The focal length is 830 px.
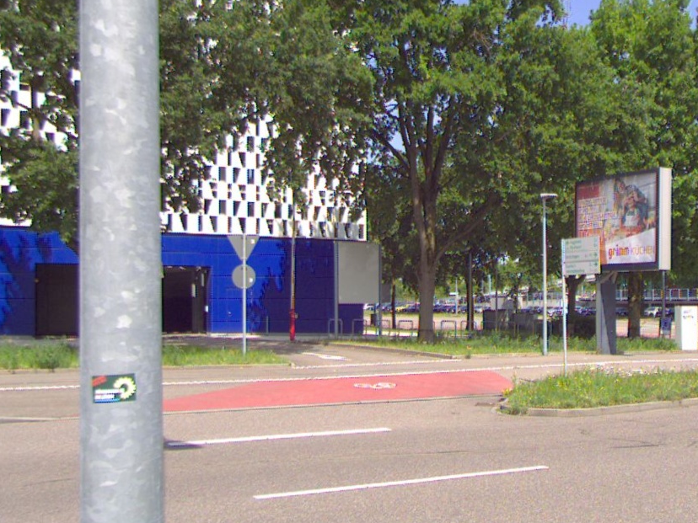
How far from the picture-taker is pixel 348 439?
31.4 feet

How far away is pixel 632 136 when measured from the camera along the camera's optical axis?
29255 millimetres

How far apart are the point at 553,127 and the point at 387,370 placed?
1253 centimetres

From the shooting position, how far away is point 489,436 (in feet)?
31.8

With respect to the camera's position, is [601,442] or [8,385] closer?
[601,442]

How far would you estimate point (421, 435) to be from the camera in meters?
9.73

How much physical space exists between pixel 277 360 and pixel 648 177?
38.5 ft

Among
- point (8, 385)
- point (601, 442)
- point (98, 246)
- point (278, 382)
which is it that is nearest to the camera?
point (98, 246)

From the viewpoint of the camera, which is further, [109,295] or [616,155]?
[616,155]

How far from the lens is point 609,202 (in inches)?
980

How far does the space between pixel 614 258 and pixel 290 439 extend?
1714cm

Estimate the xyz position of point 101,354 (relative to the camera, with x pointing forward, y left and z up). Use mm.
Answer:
(1902, 550, -203)

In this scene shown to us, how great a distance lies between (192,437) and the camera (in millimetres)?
10073

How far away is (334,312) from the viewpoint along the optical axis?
42914 mm

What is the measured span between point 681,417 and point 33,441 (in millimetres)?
8425

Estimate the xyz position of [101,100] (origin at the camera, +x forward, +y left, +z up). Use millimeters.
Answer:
(1941, 553, 347)

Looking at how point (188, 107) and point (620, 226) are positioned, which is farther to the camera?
point (620, 226)

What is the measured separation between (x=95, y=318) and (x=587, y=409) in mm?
11823

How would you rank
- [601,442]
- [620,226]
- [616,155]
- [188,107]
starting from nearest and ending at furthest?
[601,442] < [188,107] < [620,226] < [616,155]

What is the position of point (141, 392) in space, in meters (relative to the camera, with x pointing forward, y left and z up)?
(14.85, 3.61, -2.21)

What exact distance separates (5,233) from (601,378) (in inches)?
1096

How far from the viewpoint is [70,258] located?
191 cm

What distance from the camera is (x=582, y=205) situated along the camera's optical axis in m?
26.0
